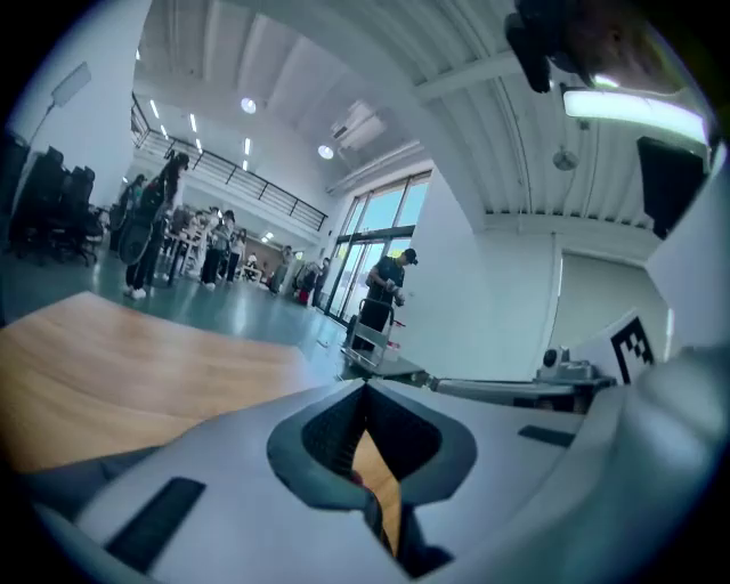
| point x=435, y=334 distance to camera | 2.40 meters. |
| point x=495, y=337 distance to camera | 1.80 meters. |
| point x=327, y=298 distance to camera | 5.41 meters. |
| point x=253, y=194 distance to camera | 4.56 meters. |
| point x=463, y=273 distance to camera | 2.35 meters. |
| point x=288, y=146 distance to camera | 4.52 meters. |
